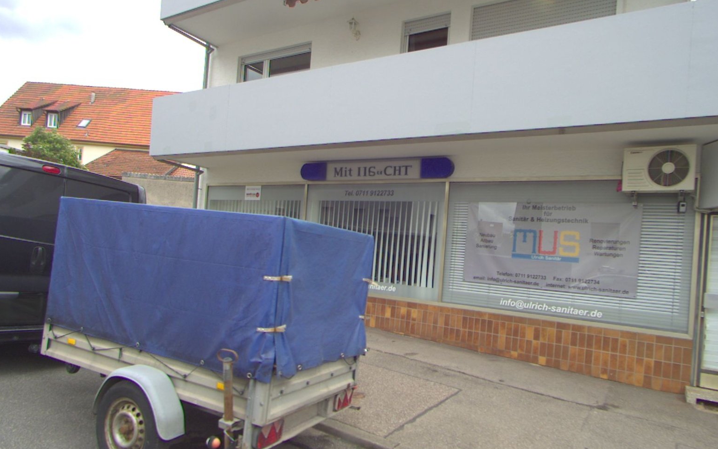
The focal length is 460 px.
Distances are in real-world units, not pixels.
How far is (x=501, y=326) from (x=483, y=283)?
0.68 meters

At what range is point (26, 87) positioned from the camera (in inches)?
1876

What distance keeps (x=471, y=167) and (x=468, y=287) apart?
1.83 metres

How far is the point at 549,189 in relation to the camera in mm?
6521

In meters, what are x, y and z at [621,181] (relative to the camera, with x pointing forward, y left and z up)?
(6.02, -3.54, 0.56)

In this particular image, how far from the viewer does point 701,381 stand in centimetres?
524

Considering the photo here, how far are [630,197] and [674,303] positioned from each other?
1.42m

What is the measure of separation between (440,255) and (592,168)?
8.37 ft

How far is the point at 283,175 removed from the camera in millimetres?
9496

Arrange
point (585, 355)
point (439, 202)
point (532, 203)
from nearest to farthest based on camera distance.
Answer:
point (585, 355) < point (532, 203) < point (439, 202)

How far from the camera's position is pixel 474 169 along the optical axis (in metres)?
7.19

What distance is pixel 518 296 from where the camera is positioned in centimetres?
664

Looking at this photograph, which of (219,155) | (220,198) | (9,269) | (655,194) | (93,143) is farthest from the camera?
(93,143)

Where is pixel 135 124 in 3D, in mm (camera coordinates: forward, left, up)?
(43476, 20274, 8704)

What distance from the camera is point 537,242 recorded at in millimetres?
6576

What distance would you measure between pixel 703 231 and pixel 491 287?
279cm

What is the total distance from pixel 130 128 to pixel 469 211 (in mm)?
43008

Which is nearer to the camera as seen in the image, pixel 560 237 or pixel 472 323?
pixel 560 237

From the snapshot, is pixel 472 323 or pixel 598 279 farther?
pixel 472 323

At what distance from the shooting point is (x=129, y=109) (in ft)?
148

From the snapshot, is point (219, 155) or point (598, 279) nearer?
point (598, 279)

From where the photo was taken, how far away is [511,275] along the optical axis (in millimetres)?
6697

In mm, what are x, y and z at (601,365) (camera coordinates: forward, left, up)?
(5896, -3269, -1827)
